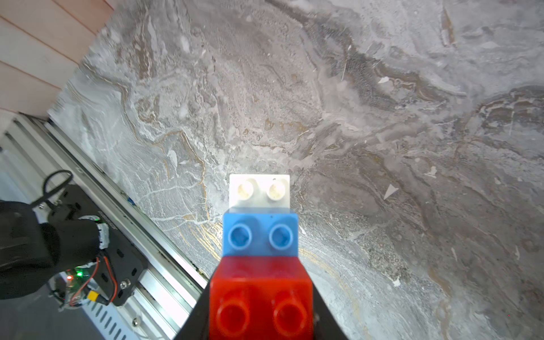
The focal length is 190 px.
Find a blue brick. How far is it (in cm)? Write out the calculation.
Location: (259, 231)
Edges: (223, 232), (297, 232)
Size in the image = 297 − 223 = 74 px
True size ≈ 2.9 cm
Distance = focal length × true size ÷ size in the image = 190 × 2.9 ÷ 74 = 7.4 cm
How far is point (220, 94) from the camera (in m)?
0.296
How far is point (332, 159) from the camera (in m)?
0.247
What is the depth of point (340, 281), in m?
0.224
